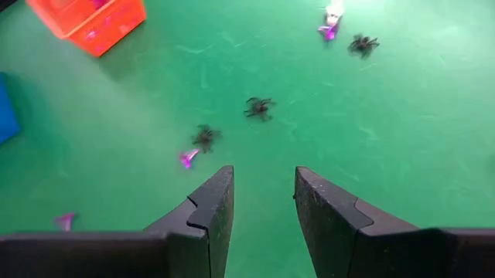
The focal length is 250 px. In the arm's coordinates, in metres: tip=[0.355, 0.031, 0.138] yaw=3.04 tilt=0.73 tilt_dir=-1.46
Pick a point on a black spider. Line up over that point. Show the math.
Black spider: pixel (203, 139)
Going straight down, the gripper lands at: (285, 207)
Offset right in the picture: about -0.085 m
Offset up in the picture: about 0.074 m
Picture right, in the arm's axes = (cos(yaw), sin(yaw)) = (cos(3.04), sin(3.04)) = (-0.995, 0.101)
Picture up, in the arm's axes = (-sin(yaw), cos(yaw)) = (-0.101, -0.995)
Move = offset right * picture right + offset up * picture up = -0.085 * (-0.995, 0.101) + 0.074 * (-0.101, -0.995) = (0.077, -0.082) m
Goal = tip + move = (0.355, 0.031) + (0.077, -0.082) = (0.432, -0.051) m
Distance to move = sqrt(0.077^2 + (-0.082)^2) = 0.112 m
Already lined up (within 0.02 m)? 0.112 >= 0.02, so no
